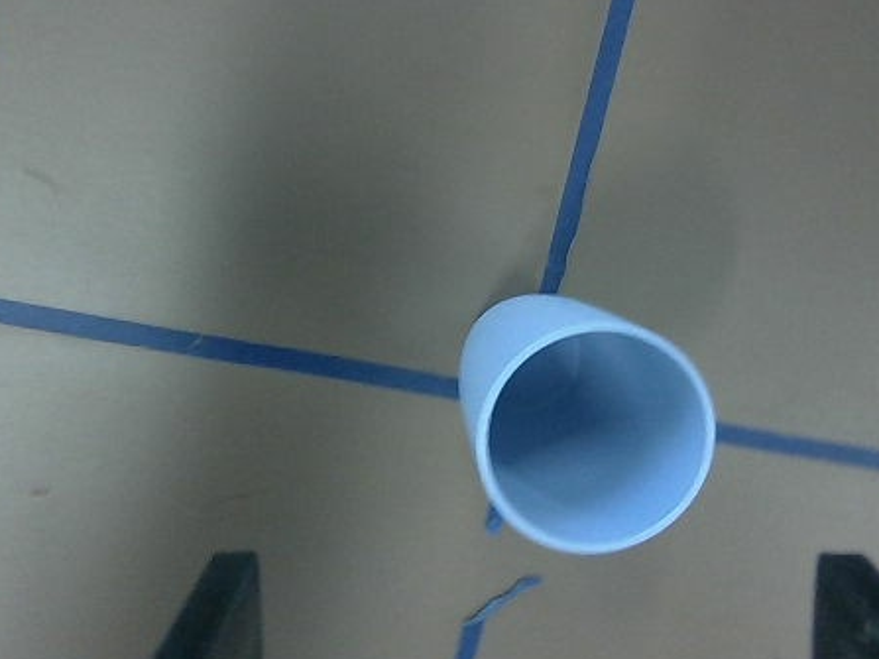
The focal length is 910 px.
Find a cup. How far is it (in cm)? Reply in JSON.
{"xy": [586, 414], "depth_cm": 38.4}
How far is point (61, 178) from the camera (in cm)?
35.5
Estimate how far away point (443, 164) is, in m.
0.377
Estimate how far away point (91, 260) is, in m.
0.362
